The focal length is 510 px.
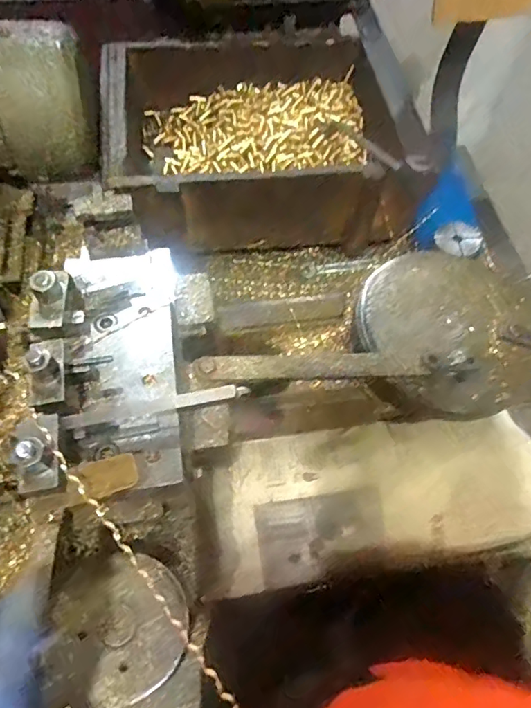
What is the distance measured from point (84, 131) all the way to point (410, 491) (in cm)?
56.0

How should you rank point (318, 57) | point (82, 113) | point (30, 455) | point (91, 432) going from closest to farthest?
point (30, 455) → point (91, 432) → point (82, 113) → point (318, 57)

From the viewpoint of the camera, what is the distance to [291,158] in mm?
742

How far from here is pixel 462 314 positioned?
0.530 meters

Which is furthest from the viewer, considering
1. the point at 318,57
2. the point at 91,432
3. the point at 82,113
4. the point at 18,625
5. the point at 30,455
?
the point at 318,57

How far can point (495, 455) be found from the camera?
1.821 ft

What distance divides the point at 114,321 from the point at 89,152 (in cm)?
28.9

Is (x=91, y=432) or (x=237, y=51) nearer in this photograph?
(x=91, y=432)

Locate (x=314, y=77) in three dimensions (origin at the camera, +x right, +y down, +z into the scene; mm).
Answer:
(78, -436, 821)

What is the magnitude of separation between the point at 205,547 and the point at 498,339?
1.239 ft

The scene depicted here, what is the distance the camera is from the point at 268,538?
535mm

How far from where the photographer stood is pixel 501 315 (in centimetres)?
52.9

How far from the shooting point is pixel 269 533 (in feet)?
1.756

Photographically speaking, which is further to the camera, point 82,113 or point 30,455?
point 82,113

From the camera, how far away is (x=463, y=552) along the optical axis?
0.557 metres

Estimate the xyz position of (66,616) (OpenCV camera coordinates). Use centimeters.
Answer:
(-14.1, 18.6, 35.8)

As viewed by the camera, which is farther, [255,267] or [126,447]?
[255,267]

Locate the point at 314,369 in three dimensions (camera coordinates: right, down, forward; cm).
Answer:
(4.6, 1.4, 47.5)

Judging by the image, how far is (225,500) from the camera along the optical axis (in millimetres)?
540

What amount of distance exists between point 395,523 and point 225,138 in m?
0.590

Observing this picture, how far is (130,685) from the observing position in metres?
0.342

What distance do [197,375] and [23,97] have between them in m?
0.378

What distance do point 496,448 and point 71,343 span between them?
1.471ft
